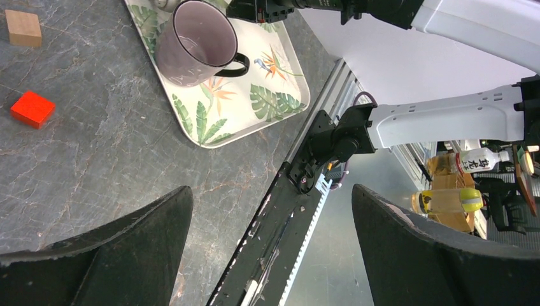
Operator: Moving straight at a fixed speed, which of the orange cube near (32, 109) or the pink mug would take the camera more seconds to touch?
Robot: The pink mug
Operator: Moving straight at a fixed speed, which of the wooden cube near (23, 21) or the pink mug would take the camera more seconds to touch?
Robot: The pink mug
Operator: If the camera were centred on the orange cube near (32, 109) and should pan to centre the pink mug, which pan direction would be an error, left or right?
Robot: Left
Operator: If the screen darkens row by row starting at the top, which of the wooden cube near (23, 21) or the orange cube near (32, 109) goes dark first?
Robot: The wooden cube
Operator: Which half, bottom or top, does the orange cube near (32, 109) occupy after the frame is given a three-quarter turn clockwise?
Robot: Bottom
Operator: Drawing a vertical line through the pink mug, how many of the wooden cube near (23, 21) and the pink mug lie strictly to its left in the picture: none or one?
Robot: One
